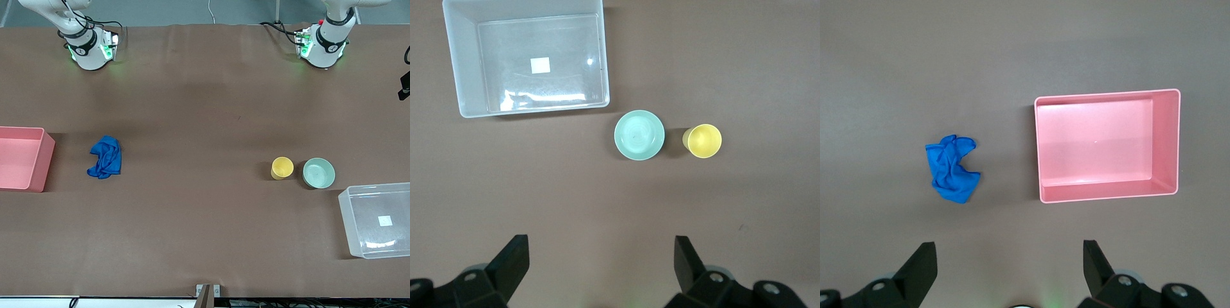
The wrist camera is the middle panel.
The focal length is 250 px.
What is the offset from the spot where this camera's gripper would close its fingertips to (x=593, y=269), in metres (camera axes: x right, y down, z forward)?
(-0.054, 0.248, 0.516)

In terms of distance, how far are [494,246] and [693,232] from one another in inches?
21.14

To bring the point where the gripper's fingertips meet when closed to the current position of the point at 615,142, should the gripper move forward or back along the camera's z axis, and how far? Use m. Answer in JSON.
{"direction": "forward", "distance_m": 0.448}

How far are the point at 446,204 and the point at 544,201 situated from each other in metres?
0.259

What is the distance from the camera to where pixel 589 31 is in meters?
0.598

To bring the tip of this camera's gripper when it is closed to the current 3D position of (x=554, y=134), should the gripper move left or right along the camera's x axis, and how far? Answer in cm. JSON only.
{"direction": "left", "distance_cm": 14.8}

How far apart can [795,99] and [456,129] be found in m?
0.866

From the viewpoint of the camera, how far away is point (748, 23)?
601 millimetres

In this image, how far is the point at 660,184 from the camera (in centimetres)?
65.2

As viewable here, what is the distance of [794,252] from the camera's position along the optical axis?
0.683 m

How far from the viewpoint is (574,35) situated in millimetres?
598

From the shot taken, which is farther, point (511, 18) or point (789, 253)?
point (789, 253)

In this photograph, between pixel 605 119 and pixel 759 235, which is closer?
pixel 605 119

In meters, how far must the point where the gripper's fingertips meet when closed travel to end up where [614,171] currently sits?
0.482

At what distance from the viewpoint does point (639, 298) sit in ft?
2.276

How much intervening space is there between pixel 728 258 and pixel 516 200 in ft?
1.959

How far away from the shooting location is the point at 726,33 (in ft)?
1.979

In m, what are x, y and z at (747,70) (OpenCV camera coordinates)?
(0.325, -0.214, 0.615)

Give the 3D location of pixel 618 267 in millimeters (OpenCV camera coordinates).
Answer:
(2, 305, 680)

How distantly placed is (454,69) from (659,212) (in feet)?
1.883

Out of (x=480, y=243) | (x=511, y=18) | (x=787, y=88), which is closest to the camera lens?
(x=511, y=18)

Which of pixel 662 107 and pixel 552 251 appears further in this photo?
pixel 552 251

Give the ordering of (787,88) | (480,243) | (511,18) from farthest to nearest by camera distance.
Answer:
1. (480,243)
2. (787,88)
3. (511,18)

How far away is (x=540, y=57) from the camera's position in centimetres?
60.4

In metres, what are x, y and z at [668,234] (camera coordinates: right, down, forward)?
(0.139, 0.210, 0.670)

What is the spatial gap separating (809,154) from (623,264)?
1.885 feet

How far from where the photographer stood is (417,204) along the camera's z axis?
25.47 inches
